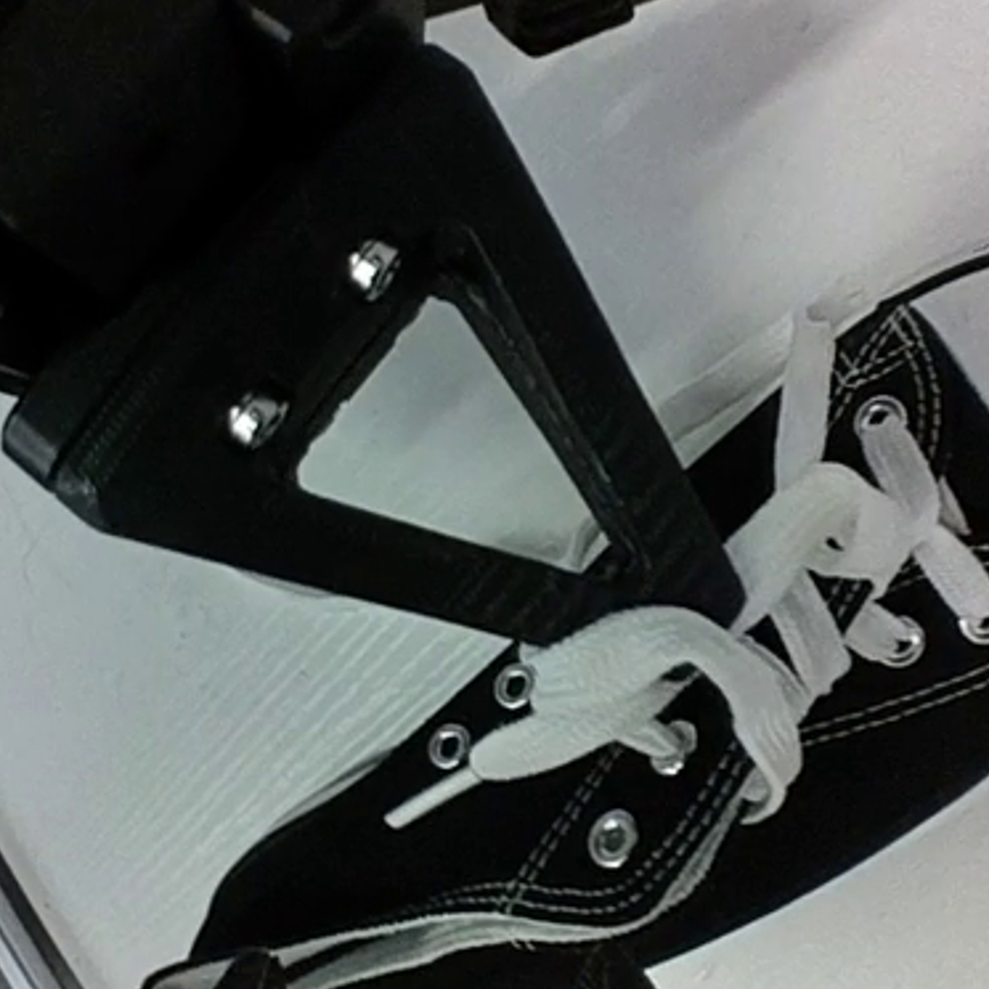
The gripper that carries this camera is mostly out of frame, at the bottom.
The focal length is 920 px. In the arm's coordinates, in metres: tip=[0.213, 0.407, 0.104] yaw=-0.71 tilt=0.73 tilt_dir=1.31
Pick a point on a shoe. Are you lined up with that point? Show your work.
Shoe: pixel (719, 812)
Where the gripper would land, going straight down: (561, 886)
Offset right in the image ≈ 0.026 m
Offset up in the image ≈ 0.013 m
Image right, in the arm's axes = (cos(yaw), sin(yaw)) = (cos(-0.71), sin(-0.71)) = (0.758, -0.652)
Image up, in the arm's axes = (-sin(yaw), cos(yaw)) = (0.652, 0.758)
Move = offset right · image right + offset up · image up = 0.026 · (0.758, -0.652) + 0.013 · (0.652, 0.758) = (0.028, -0.007) m
Goal = tip + move = (0.213, 0.407) + (0.028, -0.007) = (0.241, 0.400) m
Distance to move = √(0.028² + (-0.007)²) = 0.029 m
Lined up (within 0.02 m)? 0.029 ≥ 0.02, so no
